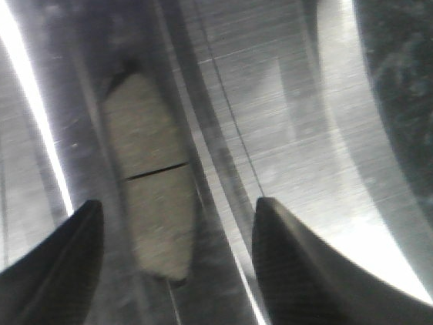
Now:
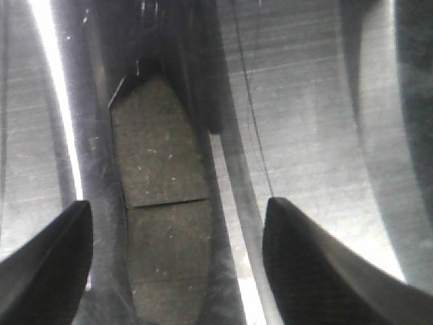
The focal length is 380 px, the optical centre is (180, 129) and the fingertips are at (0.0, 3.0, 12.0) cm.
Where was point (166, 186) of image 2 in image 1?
[151, 157]
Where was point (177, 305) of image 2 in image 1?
[171, 256]
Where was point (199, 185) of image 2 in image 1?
[179, 153]
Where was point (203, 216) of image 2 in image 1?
[185, 179]
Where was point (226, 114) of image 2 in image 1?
[198, 94]
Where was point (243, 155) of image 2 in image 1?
[217, 125]
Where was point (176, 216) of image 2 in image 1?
[162, 181]
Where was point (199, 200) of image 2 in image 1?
[180, 165]
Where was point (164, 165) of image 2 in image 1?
[148, 140]
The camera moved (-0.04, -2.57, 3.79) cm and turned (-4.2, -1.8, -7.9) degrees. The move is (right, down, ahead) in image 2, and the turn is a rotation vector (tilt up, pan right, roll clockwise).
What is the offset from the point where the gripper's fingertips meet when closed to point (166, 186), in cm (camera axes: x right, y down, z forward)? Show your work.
Same point in image 1: (151, 157)
Lens distortion: small
With the camera's turn undone = (151, 157) rotated by (4.2, 1.8, 7.9) degrees = (161, 126)
Shift in y = 126 - 186 = -60 px
Pixels from centre = 126 - 129 = -3 px
Depth = (focal length × move down - pixels from centre × move ahead) / shift = (380 × (-2.57) - (-3) × 3.79) / (-60) = (-976.6 - (-11.37)) / (-60) = -965.23 / (-60) = 16.1 cm
Right of the camera = (x - centre x) × depth / focal length = (166 - 180) × 16.1 / 380 = -0.6 cm
Down from the camera = (y - centre y) × depth / focal length = (186 - 129) × 16.1 / 380 = 2.4 cm
Offset = (right, down, depth) - fingertips = (-0.6, 2.4, 16.1) - (0.0, 3.0, 12.0) = (-0.6, -0.6, 4.1) cm
Would closing now pinch that exact spot? no
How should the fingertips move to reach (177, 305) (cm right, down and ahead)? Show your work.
Same point in image 1: (171, 256)
Lens distortion: small
With the camera's turn undone = (171, 256) rotated by (4.2, 1.8, 7.9) degrees = (168, 224)
Shift in y = 224 - 305 = -81 px
Pixels from centre = 224 - 129 = 95 px
Depth = (focal length × move down - pixels from centre × move ahead) / shift = (380 × (-2.57) - 95 × 3.79) / (-81) = (-976.6 - 360.05) / (-81) = -1336.65 / (-81) = 16.5 cm
Right of the camera = (x - centre x) × depth / focal length = (177 - 180) × 16.5 / 380 = -0.1 cm
Down from the camera = (y - centre y) × depth / focal length = (305 - 129) × 16.5 / 380 = 7.6 cm
Offset = (right, down, depth) - fingertips = (-0.1, 7.6, 16.5) - (0.0, 3.0, 12.0) = (-0.1, 4.6, 4.5) cm
Would closing now pinch that exact spot? no
